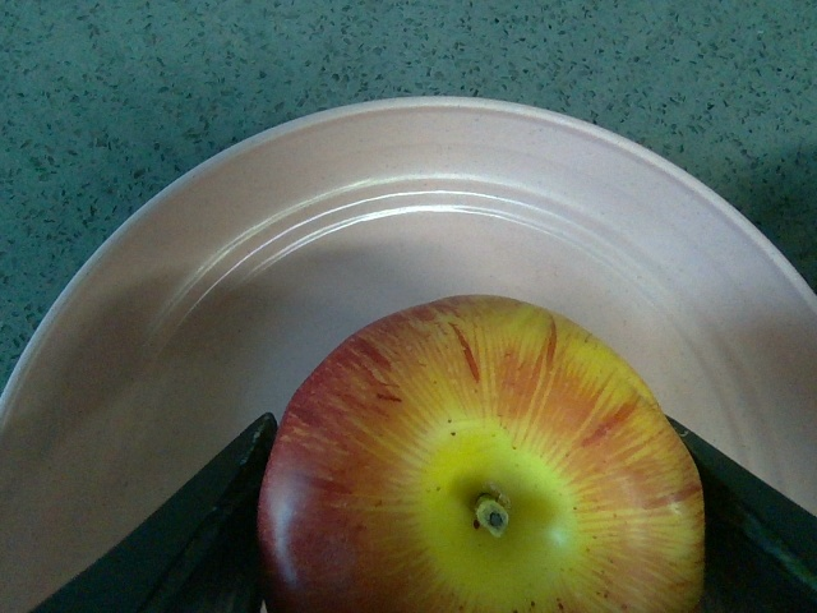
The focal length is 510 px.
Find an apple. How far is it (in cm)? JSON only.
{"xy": [472, 459], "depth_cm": 7.1}
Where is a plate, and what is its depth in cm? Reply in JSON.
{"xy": [347, 216], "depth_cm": 13.9}
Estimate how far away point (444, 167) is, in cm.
13.9
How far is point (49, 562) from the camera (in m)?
0.104
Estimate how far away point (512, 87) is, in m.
0.171
